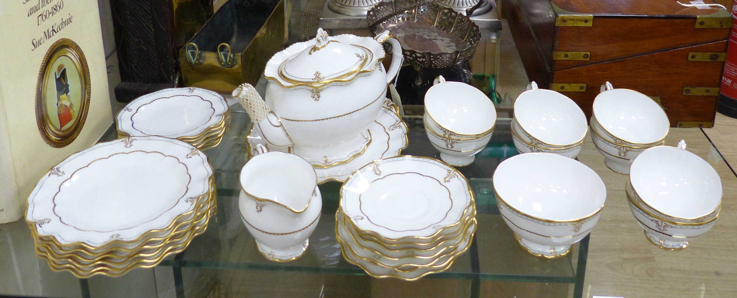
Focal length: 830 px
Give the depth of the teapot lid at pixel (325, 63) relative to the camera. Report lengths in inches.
About 37.7 inches from the camera.
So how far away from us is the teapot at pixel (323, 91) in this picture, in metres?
About 0.947 metres from the camera.
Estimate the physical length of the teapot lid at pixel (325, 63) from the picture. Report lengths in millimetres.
110 millimetres or so.
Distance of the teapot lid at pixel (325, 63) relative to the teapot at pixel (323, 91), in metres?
About 0.036 metres, straight-line.
